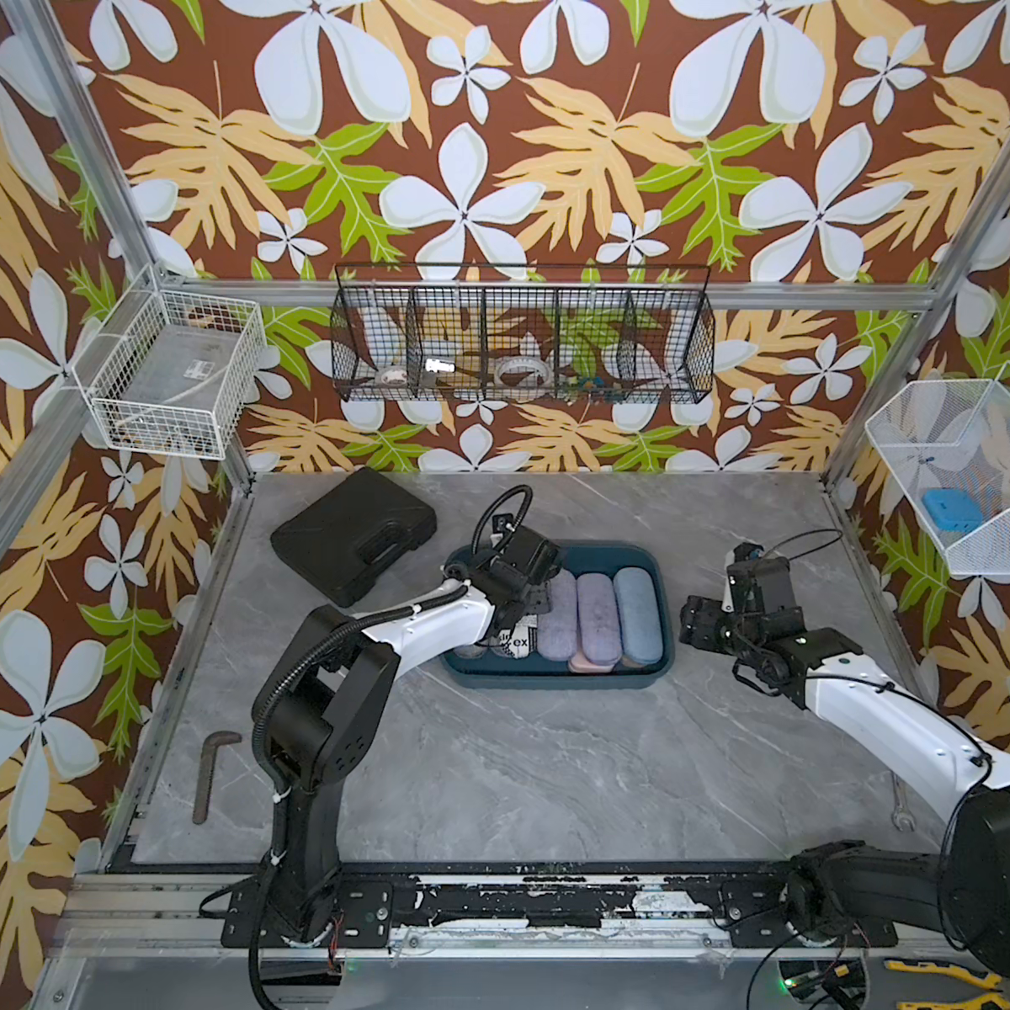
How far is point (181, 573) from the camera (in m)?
1.052
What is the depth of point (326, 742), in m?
0.505
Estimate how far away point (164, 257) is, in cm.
92.4
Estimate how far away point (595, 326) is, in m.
0.976
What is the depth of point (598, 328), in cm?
98.0
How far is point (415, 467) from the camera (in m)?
1.261
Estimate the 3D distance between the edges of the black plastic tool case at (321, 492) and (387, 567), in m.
0.190
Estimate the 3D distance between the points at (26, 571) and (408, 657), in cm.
48.2
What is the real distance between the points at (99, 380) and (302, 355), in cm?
34.3
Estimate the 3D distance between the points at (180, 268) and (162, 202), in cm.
9.6
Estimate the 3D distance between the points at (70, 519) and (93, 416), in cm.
13.2
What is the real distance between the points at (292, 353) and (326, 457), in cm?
24.1
